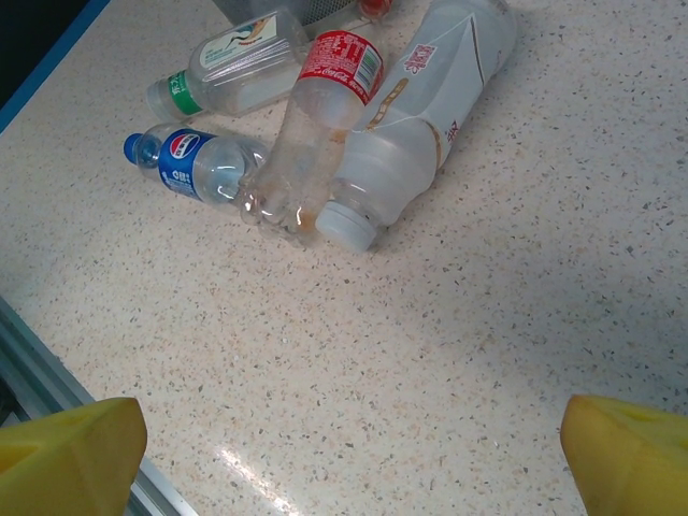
**Is the closest approach of the TCP's axis to the blue-capped bottle at (x=194, y=167) within 50 millimeters?**
no

**Verify: TCP axis passes within 29 millimeters of the larger white-capped bottle at (x=414, y=118).**
no

**How far apart are the jaw tips and the green-capped bottle at (x=231, y=59)? No need to be exact.**
351 millimeters

**My fingers vs the red-labelled bottle at (x=323, y=108): how far apart, left to right? No need to be exact.**
20 millimeters to the left

**In the wrist camera, up or down from the end effector centerline, how far is the red-labelled bottle at (x=323, y=108)? No need to be exact.**
37 millimeters up

**How much reach is still needed along the approach axis to get level with the red-labelled bottle at (x=323, y=108)? No need to be exact.**
265 millimeters

